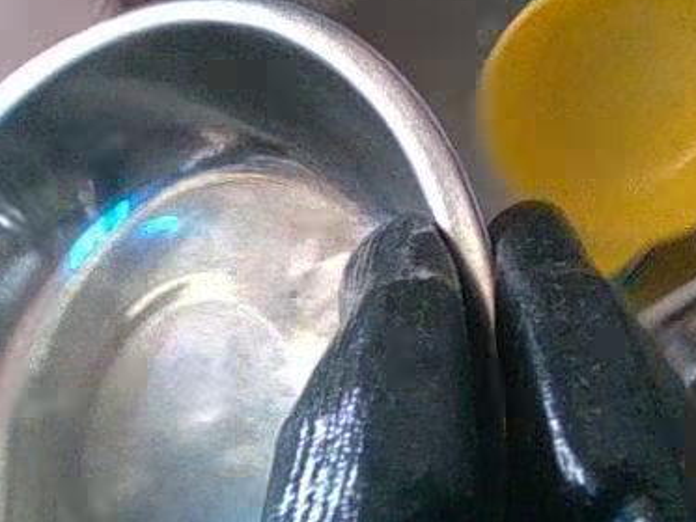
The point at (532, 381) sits 6.6 centimetres from the camera.
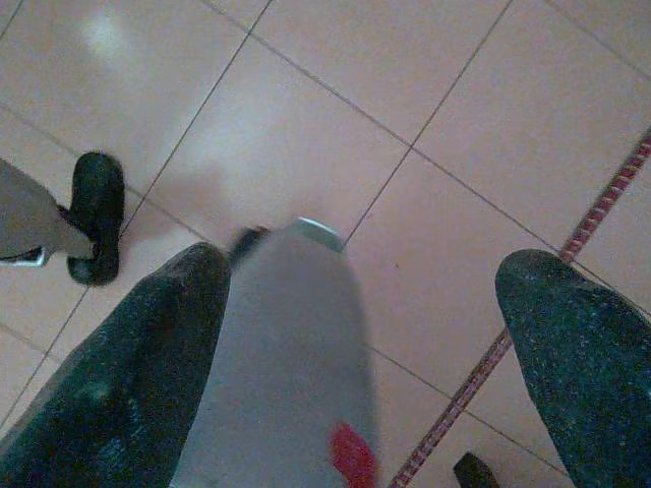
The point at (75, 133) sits 59.8 centimetres from the camera.
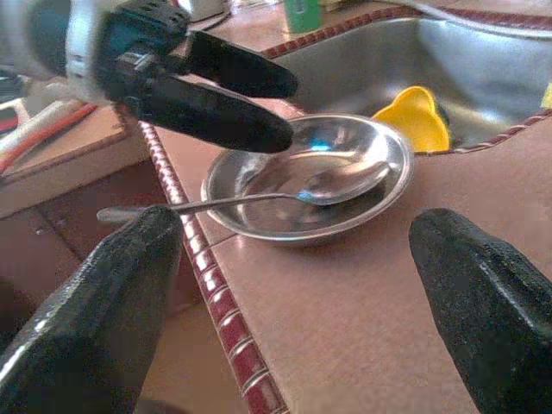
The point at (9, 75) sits 19.8 centimetres from the camera.
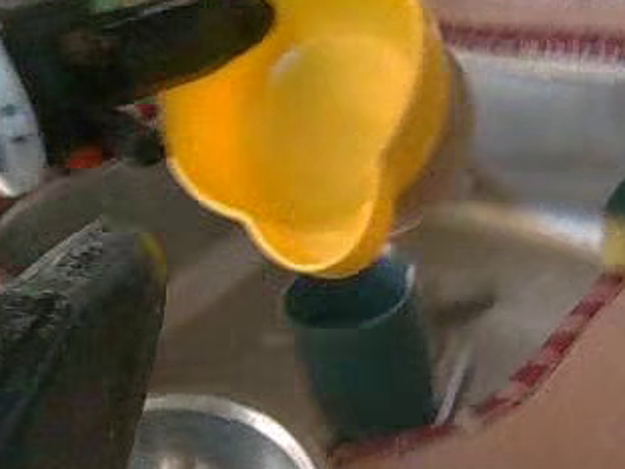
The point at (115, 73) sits 27.4 centimetres from the camera.
